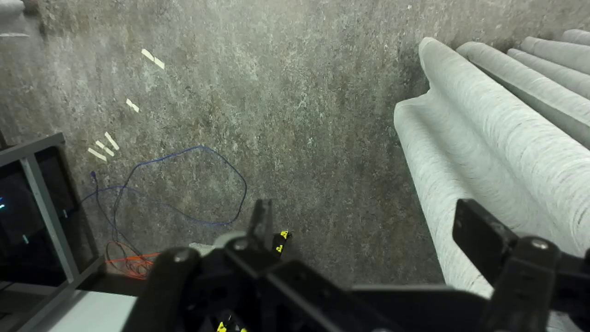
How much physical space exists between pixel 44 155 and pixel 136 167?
0.487 meters

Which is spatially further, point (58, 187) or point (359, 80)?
point (58, 187)

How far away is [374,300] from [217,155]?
1.638m

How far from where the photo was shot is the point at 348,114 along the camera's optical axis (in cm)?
144.5

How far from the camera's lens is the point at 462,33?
4.052 feet

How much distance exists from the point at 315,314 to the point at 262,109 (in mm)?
1485

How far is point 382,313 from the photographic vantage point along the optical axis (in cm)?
8.6

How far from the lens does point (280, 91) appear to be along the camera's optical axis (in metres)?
1.476

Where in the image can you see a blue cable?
(198,147)

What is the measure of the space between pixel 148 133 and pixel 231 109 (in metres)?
0.487

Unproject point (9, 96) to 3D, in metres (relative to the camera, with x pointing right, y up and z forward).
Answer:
(-1.539, 0.379, 1.819)

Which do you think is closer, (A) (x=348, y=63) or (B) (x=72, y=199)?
(A) (x=348, y=63)

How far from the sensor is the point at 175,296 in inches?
3.57

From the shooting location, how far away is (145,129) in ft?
5.607

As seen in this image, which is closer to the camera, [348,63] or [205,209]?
[348,63]

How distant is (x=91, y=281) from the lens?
6.979 feet

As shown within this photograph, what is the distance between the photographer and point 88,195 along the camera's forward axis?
197.1 centimetres

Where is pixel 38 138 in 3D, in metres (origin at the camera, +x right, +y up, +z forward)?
(-1.330, 0.147, 1.743)
